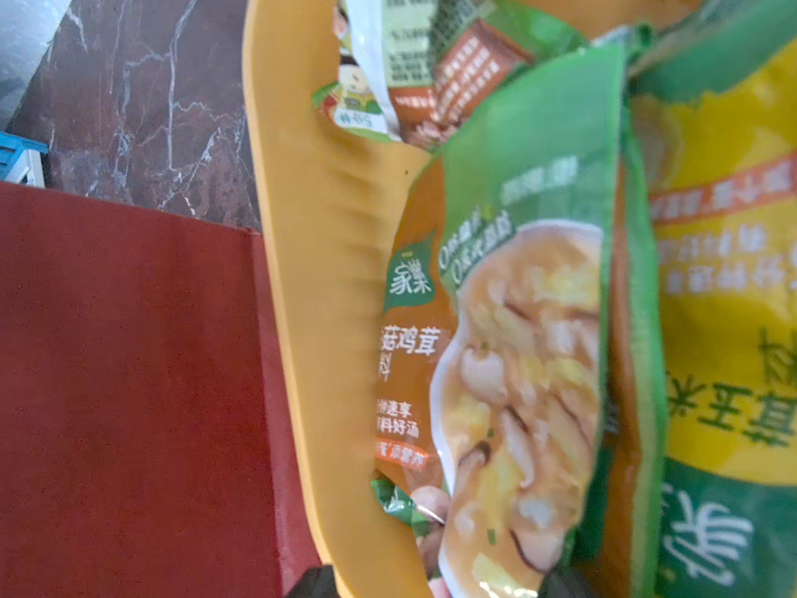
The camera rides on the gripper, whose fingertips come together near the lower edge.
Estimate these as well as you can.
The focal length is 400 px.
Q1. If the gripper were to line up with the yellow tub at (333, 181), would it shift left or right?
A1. Looks like left.

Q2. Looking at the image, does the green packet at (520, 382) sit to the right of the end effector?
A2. yes

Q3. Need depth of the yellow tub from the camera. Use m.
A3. That's 0.177 m.

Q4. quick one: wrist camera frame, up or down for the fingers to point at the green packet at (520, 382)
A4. Needs to go up.

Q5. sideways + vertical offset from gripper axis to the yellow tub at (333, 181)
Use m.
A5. It's 0.047 m to the left and 0.072 m up.

